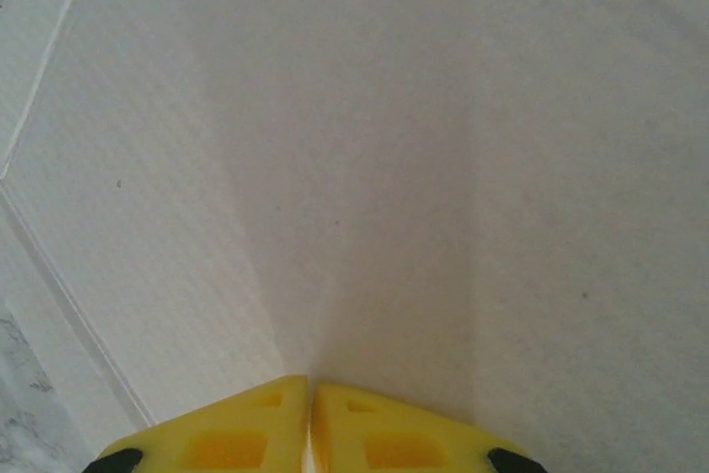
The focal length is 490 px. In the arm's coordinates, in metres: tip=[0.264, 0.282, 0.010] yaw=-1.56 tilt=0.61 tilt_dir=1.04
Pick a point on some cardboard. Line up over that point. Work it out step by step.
Cardboard: pixel (352, 137)
Spot straight below the gripper: (319, 400)
Gap right in the image: about 0.008 m
Gap up in the image: about 0.051 m
Image right, in the arm's axes = (cos(yaw), sin(yaw)) = (cos(-1.56), sin(-1.56)) = (0.011, -1.000)
Image up, in the arm's axes = (-sin(yaw), cos(yaw)) = (1.000, 0.011)
Move = gap right * image right + gap up * image up = 0.008 * (0.011, -1.000) + 0.051 * (1.000, 0.011) = (0.051, -0.007) m
Goal = tip + move = (0.264, 0.282) + (0.051, -0.007) = (0.315, 0.275) m
Distance to move = sqrt(0.051^2 + (-0.007)^2) = 0.051 m
Lined up to begin with (within 0.02 m)? 0.051 >= 0.02, so no
